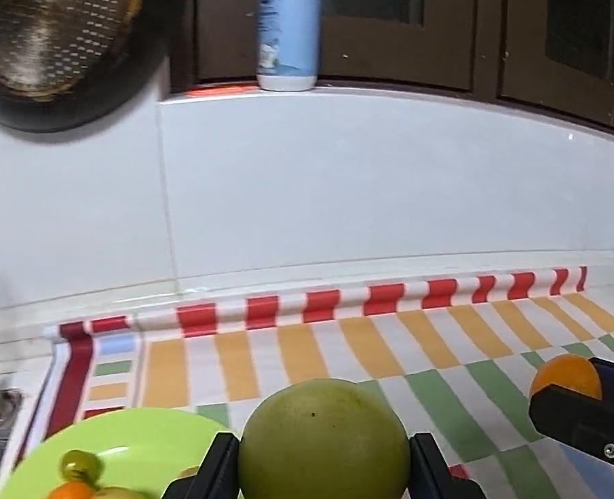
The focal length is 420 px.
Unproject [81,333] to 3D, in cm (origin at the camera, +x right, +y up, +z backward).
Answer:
(-24.5, -8.0, -39.8)

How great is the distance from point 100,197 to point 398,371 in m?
0.342

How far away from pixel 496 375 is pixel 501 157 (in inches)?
10.32

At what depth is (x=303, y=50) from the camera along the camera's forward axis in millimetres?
383

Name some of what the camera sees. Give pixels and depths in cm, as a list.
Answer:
- large green apple [325,462]: 8.8 cm
- pump bottle [289,11]: 35.9 cm
- orange [566,379]: 12.9 cm
- striped tablecloth [464,364]: 39.3 cm

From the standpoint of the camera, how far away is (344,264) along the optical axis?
0.473 meters

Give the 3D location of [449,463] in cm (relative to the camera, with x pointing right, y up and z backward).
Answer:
(11.1, -16.1, -27.6)

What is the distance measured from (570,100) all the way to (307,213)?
0.460 meters

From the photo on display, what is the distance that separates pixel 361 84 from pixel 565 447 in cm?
43.3

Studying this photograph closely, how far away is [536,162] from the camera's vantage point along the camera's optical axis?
477 millimetres

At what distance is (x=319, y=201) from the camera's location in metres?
0.438

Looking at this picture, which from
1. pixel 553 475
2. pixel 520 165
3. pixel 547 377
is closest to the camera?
pixel 547 377

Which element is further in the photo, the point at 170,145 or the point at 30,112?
the point at 170,145

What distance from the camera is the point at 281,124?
39.7 centimetres

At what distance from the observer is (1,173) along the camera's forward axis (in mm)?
337

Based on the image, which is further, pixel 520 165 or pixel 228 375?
pixel 520 165

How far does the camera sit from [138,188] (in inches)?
15.18

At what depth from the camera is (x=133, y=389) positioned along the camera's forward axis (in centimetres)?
35.6
